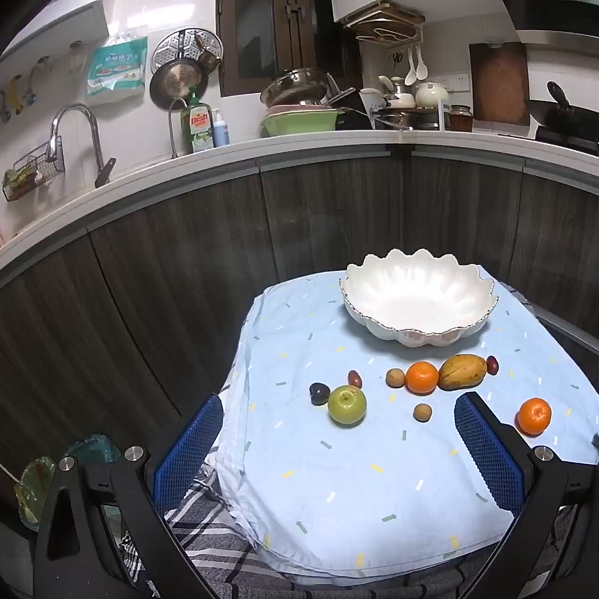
**the depth at the apple at (348, 404)?**
325mm

**Edge to edge, how wide is the apple at (348, 404)?**
47mm

**Which is the more distant of the bowl at (417, 300) and the dark fruit at (320, 391)?**
The bowl

